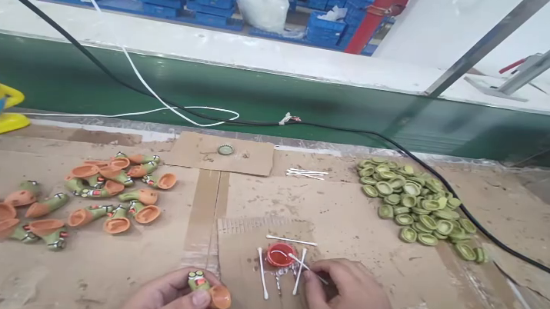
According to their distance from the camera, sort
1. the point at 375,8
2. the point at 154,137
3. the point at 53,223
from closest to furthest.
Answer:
the point at 53,223 < the point at 154,137 < the point at 375,8

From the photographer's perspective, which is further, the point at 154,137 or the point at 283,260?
the point at 154,137

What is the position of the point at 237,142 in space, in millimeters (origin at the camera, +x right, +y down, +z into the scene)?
(-80, -32, 481)

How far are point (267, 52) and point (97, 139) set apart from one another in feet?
2.505

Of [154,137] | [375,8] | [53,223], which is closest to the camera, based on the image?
[53,223]

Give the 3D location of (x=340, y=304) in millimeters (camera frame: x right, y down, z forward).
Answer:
(68, 211, 255)

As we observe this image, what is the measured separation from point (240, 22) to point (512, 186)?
134.66 inches

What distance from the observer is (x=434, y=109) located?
3.338ft

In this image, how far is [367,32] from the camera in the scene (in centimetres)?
170.2

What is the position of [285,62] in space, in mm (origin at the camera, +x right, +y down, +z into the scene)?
(29, -440, 898)

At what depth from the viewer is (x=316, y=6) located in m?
4.650

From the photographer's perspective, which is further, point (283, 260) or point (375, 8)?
point (375, 8)

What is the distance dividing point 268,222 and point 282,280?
0.337 feet

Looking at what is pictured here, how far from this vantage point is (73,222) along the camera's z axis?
290 millimetres

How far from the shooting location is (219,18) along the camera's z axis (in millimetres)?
2899

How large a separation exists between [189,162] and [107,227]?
18.4cm

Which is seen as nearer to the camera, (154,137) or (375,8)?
(154,137)

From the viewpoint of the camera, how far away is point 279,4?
2.937 meters

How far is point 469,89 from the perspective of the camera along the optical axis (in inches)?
43.30

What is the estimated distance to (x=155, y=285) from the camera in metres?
0.226

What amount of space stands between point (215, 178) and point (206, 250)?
0.512ft

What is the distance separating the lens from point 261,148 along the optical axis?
18.92 inches

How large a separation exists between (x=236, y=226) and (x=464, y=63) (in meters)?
1.007
